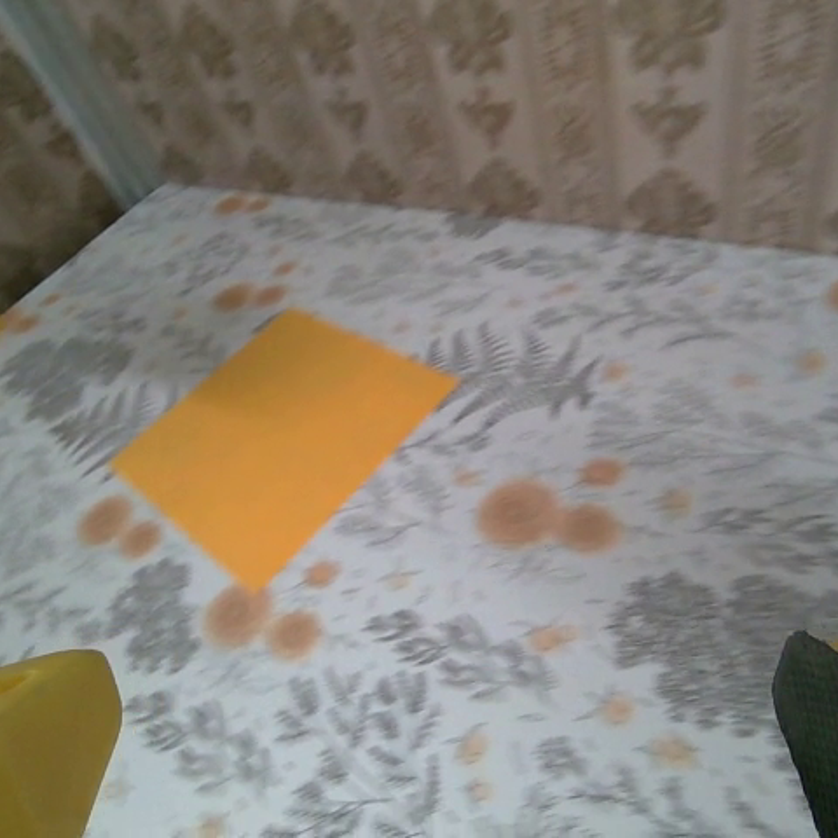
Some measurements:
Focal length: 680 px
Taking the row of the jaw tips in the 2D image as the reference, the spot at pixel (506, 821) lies below it.
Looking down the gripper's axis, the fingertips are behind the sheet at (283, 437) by 36.7 cm.
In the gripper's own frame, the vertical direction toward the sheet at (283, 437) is down.
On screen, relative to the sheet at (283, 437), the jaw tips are lower.
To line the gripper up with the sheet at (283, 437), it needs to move 11.3 cm to the left.
